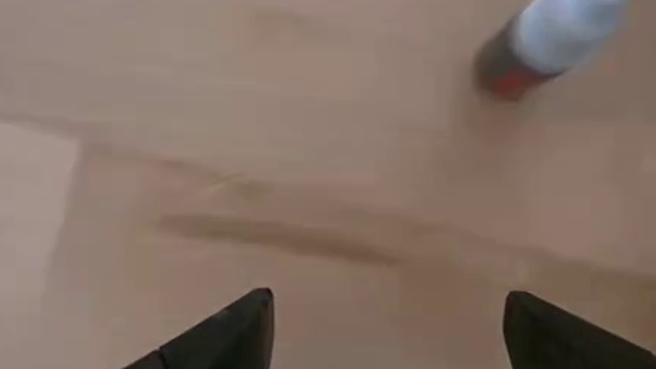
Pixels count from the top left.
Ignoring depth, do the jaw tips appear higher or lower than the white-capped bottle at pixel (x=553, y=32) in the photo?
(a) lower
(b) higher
a
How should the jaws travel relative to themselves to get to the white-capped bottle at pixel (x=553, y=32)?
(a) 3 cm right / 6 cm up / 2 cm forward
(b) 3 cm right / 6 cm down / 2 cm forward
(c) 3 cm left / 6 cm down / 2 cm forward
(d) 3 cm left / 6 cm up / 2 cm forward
a
